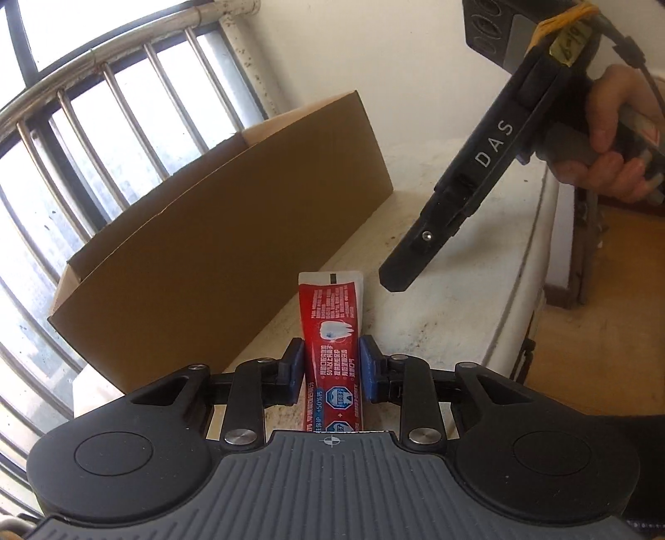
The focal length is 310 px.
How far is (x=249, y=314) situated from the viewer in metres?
0.220

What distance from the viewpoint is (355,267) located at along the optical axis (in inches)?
9.35

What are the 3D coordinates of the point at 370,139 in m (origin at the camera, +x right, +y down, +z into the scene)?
(0.045, -0.130, 0.273)

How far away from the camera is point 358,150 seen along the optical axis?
265mm

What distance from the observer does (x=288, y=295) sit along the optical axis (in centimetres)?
24.4

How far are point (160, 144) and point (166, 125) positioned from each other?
5.1 centimetres

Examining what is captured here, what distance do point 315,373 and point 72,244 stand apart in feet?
2.253

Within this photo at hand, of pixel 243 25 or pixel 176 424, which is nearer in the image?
pixel 176 424

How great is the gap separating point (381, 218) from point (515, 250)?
0.133 meters

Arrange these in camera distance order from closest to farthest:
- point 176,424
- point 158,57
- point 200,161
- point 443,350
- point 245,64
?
point 176,424, point 443,350, point 200,161, point 158,57, point 245,64

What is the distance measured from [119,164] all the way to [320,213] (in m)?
0.619

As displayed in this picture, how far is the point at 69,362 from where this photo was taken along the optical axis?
1.728 feet

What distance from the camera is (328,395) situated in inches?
5.05

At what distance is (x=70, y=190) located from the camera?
0.490 metres

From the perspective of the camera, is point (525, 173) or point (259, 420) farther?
point (525, 173)

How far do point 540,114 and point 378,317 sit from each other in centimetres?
14.6

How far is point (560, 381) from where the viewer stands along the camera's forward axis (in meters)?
0.562

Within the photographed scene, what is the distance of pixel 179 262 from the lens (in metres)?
0.174

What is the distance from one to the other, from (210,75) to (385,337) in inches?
30.00

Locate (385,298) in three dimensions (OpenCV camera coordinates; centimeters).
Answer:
(4.0, 1.5, 19.4)

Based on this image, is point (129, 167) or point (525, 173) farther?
point (129, 167)

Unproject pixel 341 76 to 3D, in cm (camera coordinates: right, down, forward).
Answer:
(4.6, -49.6, 65.2)

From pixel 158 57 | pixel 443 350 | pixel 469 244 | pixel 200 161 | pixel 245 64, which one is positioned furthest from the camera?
pixel 245 64
